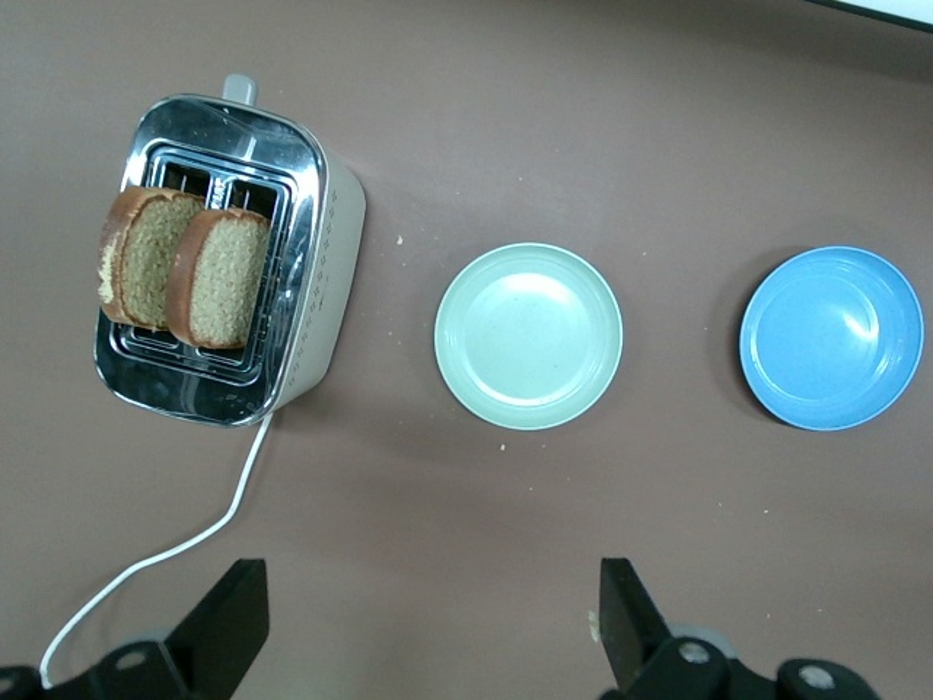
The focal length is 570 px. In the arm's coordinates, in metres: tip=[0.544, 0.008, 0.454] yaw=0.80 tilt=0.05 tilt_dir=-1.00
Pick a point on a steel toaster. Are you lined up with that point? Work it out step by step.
Steel toaster: pixel (225, 152)
Where the gripper would land: (467, 354)
Error right in the image ~ -0.173 m
Error up in the image ~ 0.181 m
Image right, in the arm's axes = (cos(yaw), sin(yaw)) = (cos(0.80), sin(0.80)) = (0.697, 0.717)
Image up, in the arm's axes = (-sin(yaw), cos(yaw)) = (-0.717, 0.697)
Move = error right * image right + error up * image up = -0.173 * (0.697, 0.717) + 0.181 * (-0.717, 0.697) = (-0.250, 0.002) m
New position = tip + move = (0.544, 0.008) + (-0.250, 0.002) = (0.294, 0.010) m
Length of the move = sqrt((-0.250)**2 + 0.002**2) = 0.250 m
Lined up (within 0.02 m)? 0.250 >= 0.02, so no
